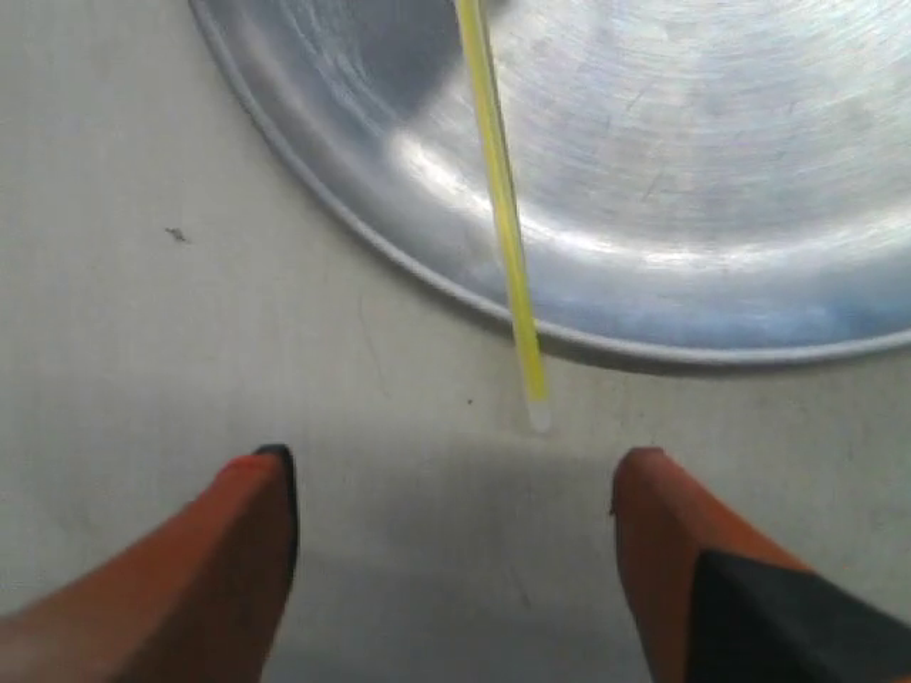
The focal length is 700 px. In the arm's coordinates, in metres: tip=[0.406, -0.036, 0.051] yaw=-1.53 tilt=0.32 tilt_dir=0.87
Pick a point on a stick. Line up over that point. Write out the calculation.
Stick: pixel (500, 212)
Spot straight below the gripper: (515, 402)
Gap right in the image ~ -0.005 m
Gap up in the image ~ 0.047 m
Image right, in the arm's axes = (cos(yaw), sin(yaw)) = (cos(-1.53), sin(-1.53)) = (0.041, -0.999)
Image up, in the arm's axes = (-sin(yaw), cos(yaw)) = (0.999, 0.041)
Move = gap right * image right + gap up * image up = -0.005 * (0.041, -0.999) + 0.047 * (0.999, 0.041) = (0.047, 0.007) m
Target = tip + move = (0.406, -0.036) + (0.047, 0.007) = (0.453, -0.029) m
Distance to move = sqrt(0.047**2 + 0.007**2) = 0.048 m
Lined up before moving (within 0.02 m)? 0.048 >= 0.02, so no
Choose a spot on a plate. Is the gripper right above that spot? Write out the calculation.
Plate: pixel (682, 212)
Spot straight below the gripper: (515, 402)
Gap right in the image ~ 0.037 m
Gap up in the image ~ 0.048 m
Image right, in the arm's axes = (cos(yaw), sin(yaw)) = (cos(-1.53), sin(-1.53)) = (0.041, -0.999)
Image up, in the arm's axes = (-sin(yaw), cos(yaw)) = (0.999, 0.041)
Move = gap right * image right + gap up * image up = 0.037 * (0.041, -0.999) + 0.048 * (0.999, 0.041) = (0.049, -0.035) m
Target = tip + move = (0.406, -0.036) + (0.049, -0.035) = (0.455, -0.071) m
Distance to move = sqrt(0.049**2 + (-0.035)**2) = 0.060 m
Lined up (within 0.02 m)? 0.060 >= 0.02, so no
